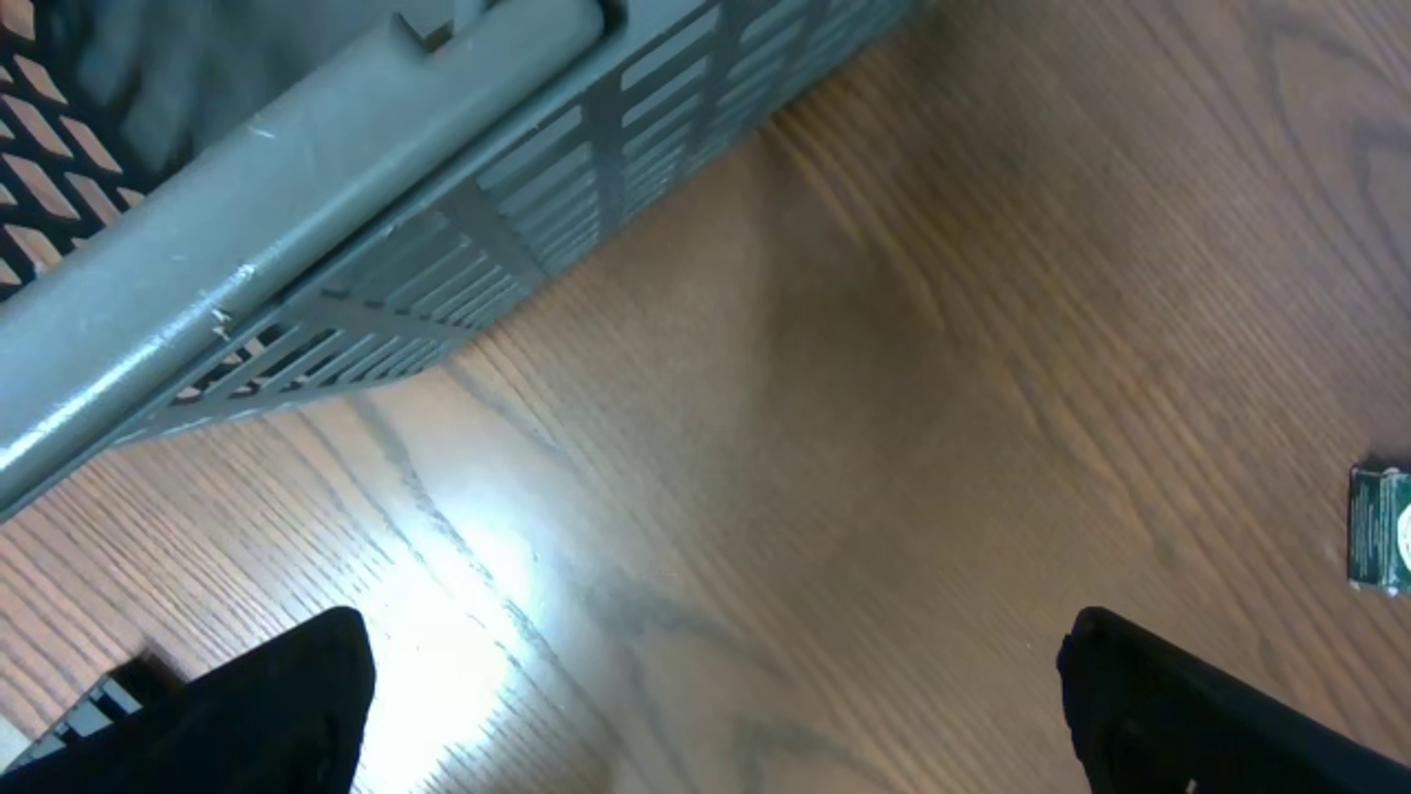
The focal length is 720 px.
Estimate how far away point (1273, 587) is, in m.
0.387
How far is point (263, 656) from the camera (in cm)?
8.0
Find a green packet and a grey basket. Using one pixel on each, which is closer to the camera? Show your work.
Green packet: pixel (1379, 492), depth ≈ 37.7 cm
Grey basket: pixel (419, 186), depth ≈ 12.2 cm
Comparison: 12.2 < 37.7
Answer: grey basket
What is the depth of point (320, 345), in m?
0.169
